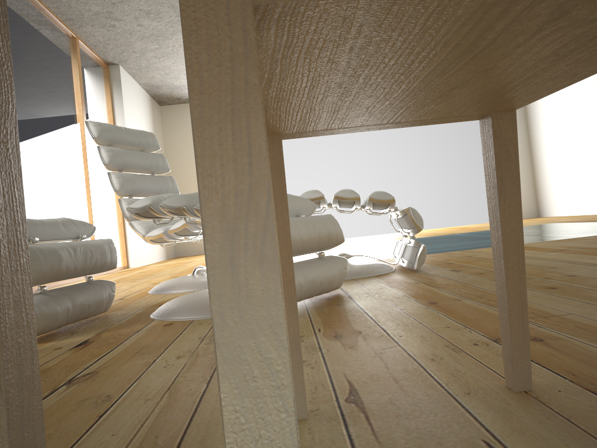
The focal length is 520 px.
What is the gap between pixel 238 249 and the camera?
0.91ft

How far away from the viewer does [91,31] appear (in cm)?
520

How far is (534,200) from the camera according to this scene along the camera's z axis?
849 cm

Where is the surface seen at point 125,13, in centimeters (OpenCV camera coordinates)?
(-164, -184, 488)

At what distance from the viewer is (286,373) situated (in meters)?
0.28

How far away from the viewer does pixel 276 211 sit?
27.1 inches

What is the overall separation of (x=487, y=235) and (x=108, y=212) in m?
3.96

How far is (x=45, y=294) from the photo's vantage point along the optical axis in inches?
65.3

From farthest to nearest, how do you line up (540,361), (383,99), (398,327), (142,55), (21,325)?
(142,55), (398,327), (540,361), (383,99), (21,325)

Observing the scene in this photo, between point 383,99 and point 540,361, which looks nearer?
point 383,99

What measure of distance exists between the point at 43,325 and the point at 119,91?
5.15m

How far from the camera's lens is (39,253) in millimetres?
1569

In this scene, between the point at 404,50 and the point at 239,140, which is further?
the point at 404,50

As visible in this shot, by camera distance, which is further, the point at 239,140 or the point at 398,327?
the point at 398,327

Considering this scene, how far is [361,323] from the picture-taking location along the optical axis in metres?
1.33

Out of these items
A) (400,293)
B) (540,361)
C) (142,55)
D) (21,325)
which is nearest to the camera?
(21,325)

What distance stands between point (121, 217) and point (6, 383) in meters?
6.03

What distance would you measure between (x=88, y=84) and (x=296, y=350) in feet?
18.1

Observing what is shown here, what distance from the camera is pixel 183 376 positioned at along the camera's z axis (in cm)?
100

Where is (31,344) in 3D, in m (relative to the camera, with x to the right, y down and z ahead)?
(-0.23, 0.12, 0.44)

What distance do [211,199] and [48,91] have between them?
15.8ft

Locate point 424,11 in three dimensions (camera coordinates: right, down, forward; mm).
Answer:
(78, -122, 321)

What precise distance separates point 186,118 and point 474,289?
7282mm
